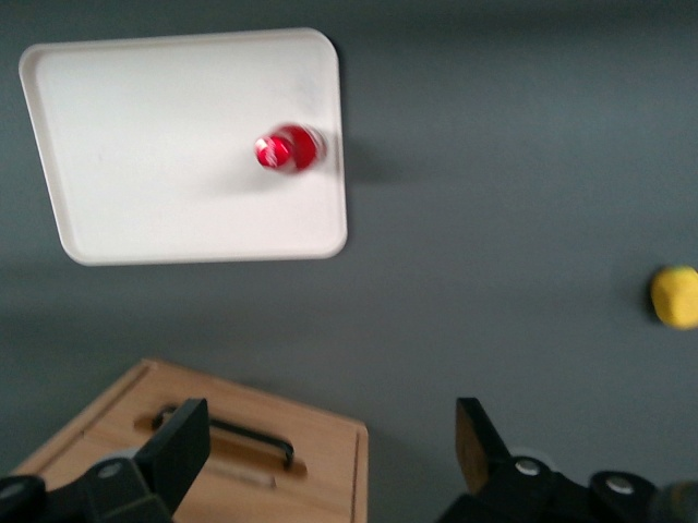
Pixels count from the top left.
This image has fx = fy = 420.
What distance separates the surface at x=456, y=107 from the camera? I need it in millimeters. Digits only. 498
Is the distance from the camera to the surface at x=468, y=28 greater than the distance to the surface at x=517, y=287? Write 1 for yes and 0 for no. 0
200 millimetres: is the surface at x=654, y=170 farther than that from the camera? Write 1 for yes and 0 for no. 1
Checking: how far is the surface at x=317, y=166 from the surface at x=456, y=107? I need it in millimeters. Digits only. 180
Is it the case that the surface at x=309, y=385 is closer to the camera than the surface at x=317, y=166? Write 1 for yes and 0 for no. 0
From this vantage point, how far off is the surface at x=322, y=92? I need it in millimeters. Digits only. 496
